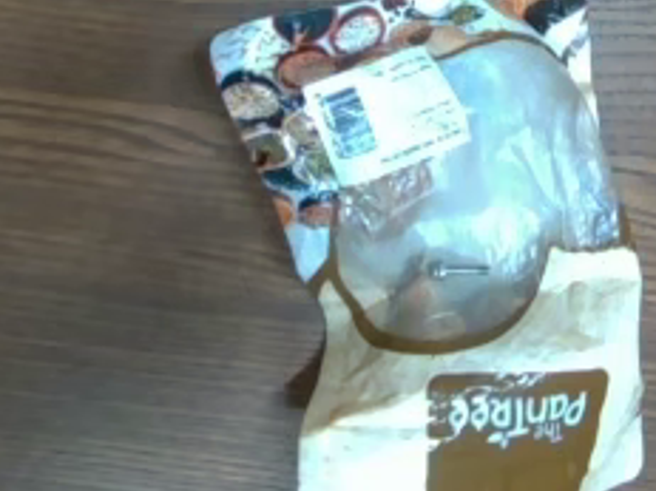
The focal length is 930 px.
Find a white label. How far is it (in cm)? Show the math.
Location: (390, 114)
Edges: (324, 138), (449, 91)
Apparent span = sqrt((449 - 324)^2 + (138 - 91)^2) = 134 px
Actual span: about 4.7 cm
Distance = focal length * actual span / apparent span = 930 * 4.7 / 134 = 32.6 cm
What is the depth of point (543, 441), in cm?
33.1
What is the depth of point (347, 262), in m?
0.346
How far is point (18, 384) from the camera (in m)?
0.366
